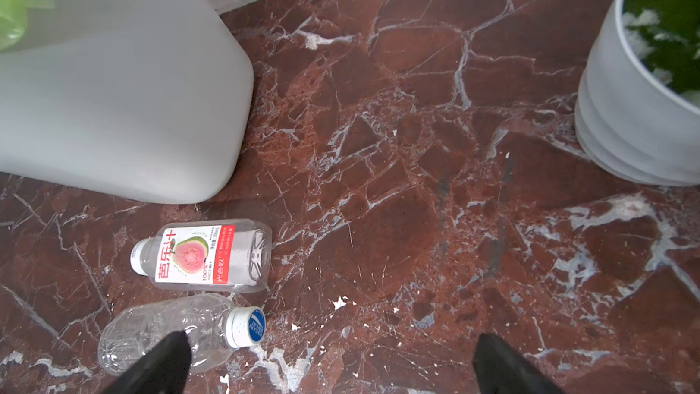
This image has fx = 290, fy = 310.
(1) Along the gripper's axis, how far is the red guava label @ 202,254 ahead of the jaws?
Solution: 0.162 metres
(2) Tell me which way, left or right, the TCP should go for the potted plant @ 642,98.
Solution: Right
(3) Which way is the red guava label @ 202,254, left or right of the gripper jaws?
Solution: Left
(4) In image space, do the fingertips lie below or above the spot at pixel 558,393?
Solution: Above
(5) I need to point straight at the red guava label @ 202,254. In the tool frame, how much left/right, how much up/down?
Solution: Left 0.119 metres, down 0.100 metres
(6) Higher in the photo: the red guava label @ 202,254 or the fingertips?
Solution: The red guava label @ 202,254
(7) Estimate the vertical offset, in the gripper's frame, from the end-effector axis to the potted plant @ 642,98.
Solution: Up 0.056 metres
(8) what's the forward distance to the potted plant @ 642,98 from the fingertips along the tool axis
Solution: 0.083 metres
